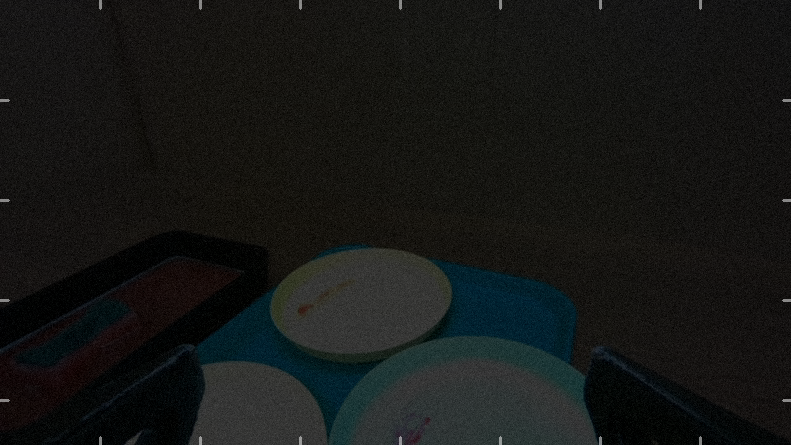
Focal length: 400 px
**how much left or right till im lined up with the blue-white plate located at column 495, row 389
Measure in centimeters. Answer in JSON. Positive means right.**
{"right_cm": 7.9}

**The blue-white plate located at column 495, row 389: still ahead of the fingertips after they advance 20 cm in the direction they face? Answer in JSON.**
{"answer": false}

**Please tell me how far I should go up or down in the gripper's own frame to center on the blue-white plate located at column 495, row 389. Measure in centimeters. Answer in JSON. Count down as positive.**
{"down_cm": 17.3}

